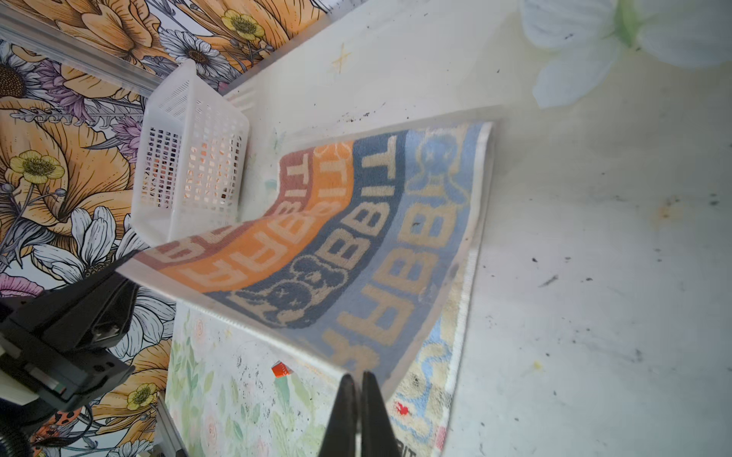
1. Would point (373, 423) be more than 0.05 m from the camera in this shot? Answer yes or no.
yes
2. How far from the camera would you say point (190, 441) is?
0.519 m, roughly.
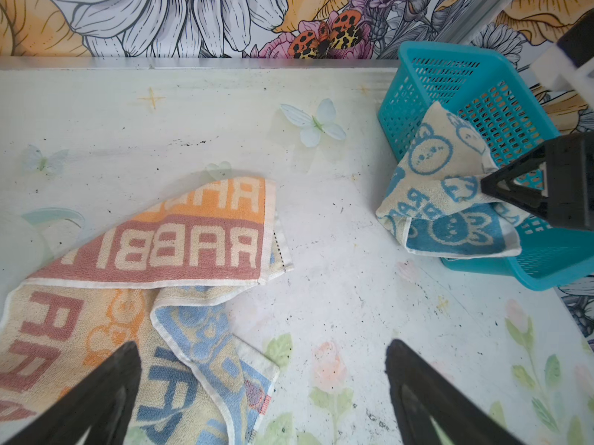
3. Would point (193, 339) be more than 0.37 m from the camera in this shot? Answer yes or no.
no
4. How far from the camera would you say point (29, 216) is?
0.224 m, roughly.
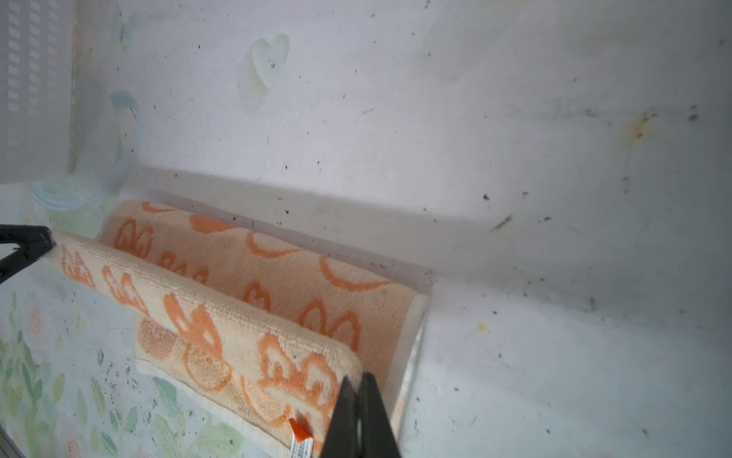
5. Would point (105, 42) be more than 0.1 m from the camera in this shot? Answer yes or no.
yes
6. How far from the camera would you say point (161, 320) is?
0.165 m, roughly.
